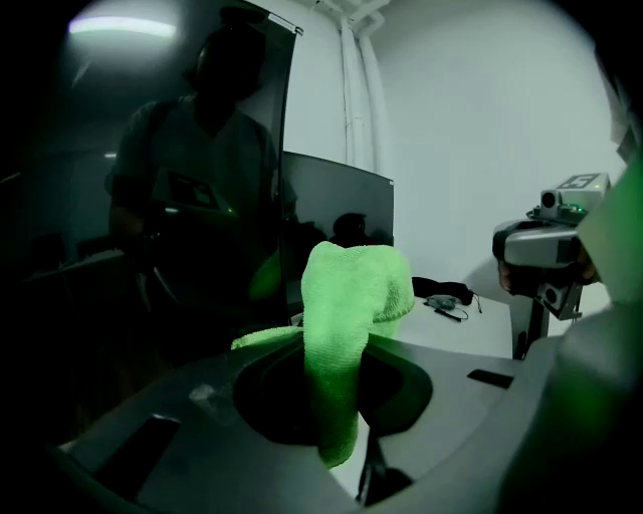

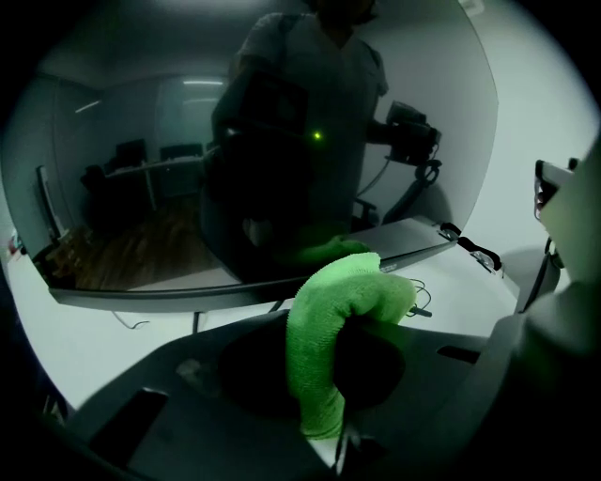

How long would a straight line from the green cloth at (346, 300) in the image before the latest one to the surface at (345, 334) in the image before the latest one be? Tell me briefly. Just about 1.7 cm.
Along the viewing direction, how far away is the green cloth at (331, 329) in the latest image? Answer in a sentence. I'd say 6.6 cm.
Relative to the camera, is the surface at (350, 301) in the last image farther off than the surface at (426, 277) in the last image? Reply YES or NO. NO.
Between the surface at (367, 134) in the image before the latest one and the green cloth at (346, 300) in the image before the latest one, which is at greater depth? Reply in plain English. The surface at (367, 134) in the image before the latest one.
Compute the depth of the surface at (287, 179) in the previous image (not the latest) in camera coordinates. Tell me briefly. Approximately 29.0 cm.
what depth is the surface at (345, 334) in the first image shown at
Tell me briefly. 6.8 cm or so.
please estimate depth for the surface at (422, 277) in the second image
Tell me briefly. About 33.4 cm from the camera.
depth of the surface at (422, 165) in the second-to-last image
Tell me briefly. Maybe 63.3 cm.
